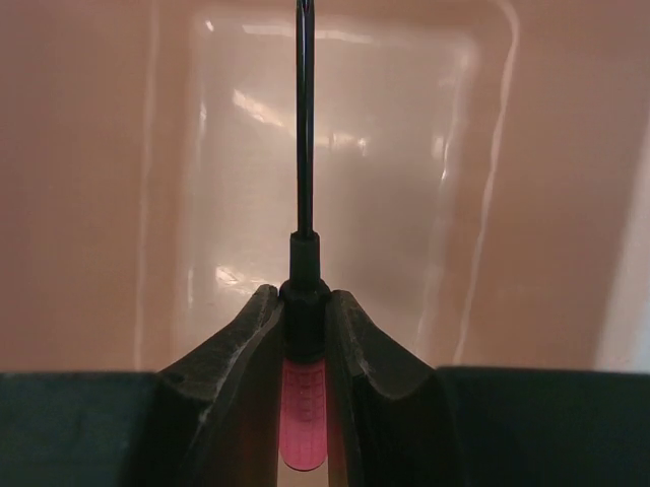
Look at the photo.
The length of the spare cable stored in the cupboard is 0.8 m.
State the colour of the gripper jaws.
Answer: The gripper jaws are black.
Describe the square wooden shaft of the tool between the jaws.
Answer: The shaft is thin, dark and shiny, not square wood.
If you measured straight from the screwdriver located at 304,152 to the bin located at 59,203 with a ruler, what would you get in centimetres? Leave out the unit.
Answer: 11.5
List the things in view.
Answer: A screwdriver-like tool, two gripper jaws and a shiny plastic bin are in view.
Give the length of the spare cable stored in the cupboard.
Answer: The spare cable is 0.8 m long.
